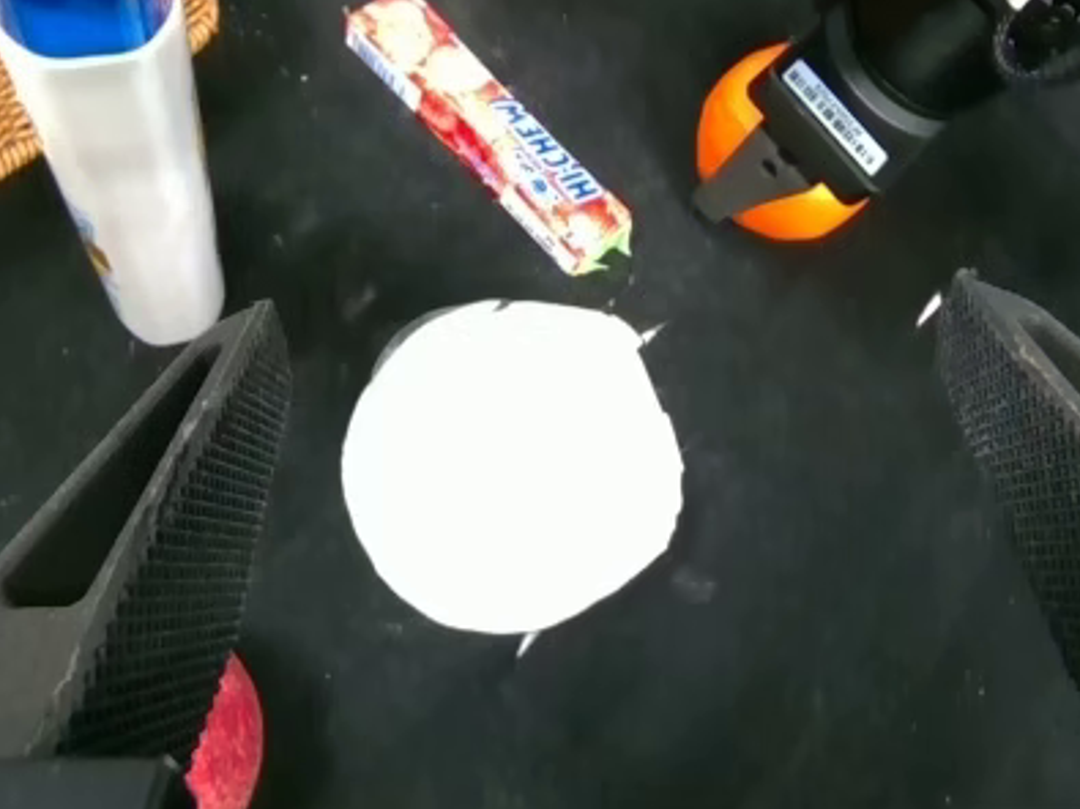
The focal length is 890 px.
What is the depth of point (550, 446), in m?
0.271
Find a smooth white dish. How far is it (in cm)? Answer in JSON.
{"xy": [512, 463], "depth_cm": 26.9}
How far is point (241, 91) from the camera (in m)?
0.319
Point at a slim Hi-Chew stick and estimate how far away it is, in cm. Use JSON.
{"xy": [490, 129], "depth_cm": 32.0}
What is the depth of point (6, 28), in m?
0.148
